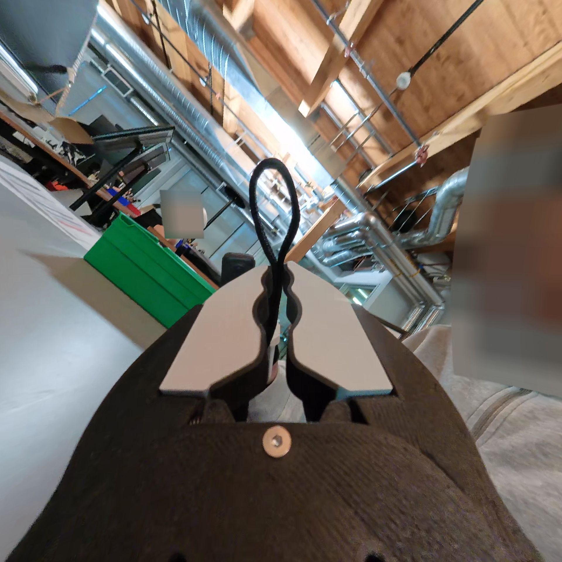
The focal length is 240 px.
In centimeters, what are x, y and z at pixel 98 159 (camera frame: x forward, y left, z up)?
(364.8, 282.3, 188.1)

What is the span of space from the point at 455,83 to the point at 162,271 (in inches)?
116.09

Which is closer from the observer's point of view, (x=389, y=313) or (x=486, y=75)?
(x=486, y=75)

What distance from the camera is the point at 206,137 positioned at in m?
4.830

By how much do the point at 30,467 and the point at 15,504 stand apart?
1.8cm

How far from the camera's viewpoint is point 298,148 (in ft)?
9.141

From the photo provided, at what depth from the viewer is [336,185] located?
2.930 metres

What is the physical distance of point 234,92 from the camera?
3789mm

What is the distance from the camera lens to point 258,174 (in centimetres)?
12.3

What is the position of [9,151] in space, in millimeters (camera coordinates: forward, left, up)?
(4397, 5068, 2415)

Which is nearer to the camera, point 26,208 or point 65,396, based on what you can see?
point 65,396

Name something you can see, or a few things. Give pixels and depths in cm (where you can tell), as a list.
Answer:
- black cord [273,212]
- green bin [146,267]: 42.2 cm

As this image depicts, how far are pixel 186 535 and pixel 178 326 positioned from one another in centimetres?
5.6

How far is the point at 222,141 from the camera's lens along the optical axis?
15.256 feet

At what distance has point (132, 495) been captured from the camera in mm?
43

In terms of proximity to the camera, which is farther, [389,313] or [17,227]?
[389,313]

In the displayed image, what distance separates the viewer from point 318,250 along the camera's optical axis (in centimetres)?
458.2

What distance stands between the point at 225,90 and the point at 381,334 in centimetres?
493.0
